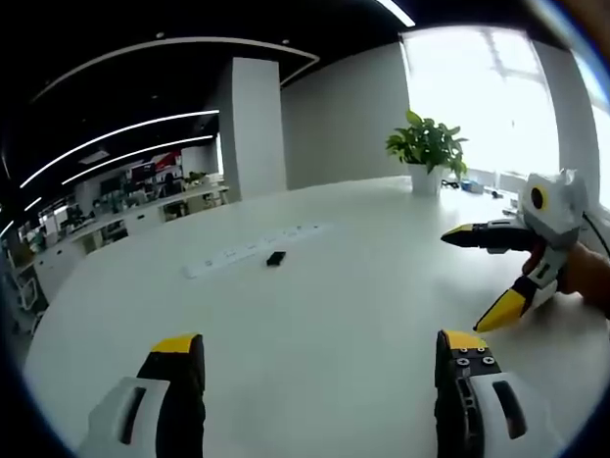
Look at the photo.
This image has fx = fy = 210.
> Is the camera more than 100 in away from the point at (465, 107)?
No.
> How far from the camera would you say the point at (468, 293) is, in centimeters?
17.6
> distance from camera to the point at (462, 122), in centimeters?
148.2
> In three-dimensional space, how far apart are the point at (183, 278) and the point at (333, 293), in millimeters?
230
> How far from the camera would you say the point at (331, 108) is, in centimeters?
256.4
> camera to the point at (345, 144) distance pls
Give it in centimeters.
260.5
